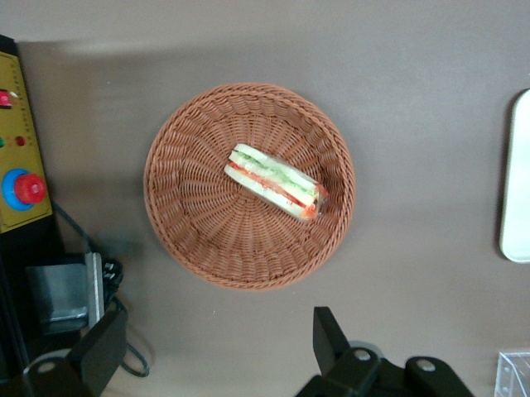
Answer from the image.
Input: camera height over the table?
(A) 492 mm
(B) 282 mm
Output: (A)
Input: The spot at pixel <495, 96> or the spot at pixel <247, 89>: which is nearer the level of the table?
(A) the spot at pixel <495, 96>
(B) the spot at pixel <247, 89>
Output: (A)
